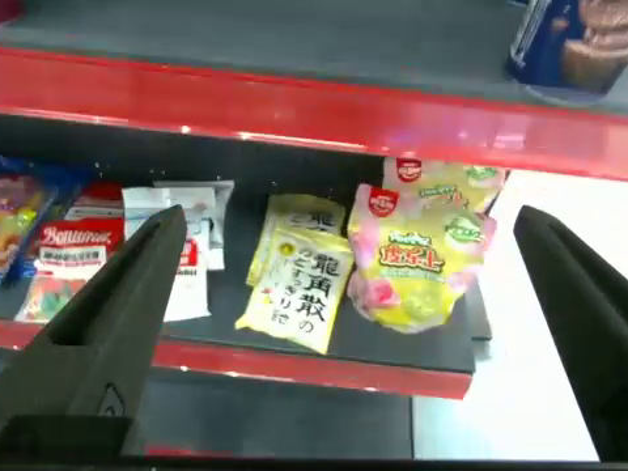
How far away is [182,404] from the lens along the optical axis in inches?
36.66

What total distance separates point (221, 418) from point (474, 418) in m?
0.59

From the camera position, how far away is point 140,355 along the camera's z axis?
0.312ft

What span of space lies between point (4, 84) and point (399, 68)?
0.786 feet

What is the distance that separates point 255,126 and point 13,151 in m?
0.70

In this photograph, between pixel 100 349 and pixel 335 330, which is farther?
pixel 335 330

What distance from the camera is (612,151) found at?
25.9 centimetres

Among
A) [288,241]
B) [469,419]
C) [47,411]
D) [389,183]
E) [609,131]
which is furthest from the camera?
[469,419]

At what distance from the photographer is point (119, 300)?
8.9 cm

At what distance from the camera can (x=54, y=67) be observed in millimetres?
254

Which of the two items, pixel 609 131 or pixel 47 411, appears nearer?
pixel 47 411

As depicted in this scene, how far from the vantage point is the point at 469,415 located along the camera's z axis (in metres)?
1.02

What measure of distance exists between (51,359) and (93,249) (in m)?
0.61

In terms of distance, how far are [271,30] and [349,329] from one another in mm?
432

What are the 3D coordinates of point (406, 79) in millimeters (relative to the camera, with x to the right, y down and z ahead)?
(55, -92, 254)

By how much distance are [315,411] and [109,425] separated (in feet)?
3.08

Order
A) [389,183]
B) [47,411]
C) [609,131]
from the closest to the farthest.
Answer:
[47,411]
[609,131]
[389,183]

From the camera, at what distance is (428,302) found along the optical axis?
0.57 meters

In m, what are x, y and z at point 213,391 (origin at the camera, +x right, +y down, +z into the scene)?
(-0.218, 0.345, 0.949)

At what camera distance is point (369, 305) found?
602mm

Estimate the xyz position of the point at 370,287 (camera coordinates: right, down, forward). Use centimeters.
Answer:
(7.8, 7.0, 57.7)

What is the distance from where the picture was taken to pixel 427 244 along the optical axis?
52.4cm

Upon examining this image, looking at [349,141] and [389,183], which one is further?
[389,183]
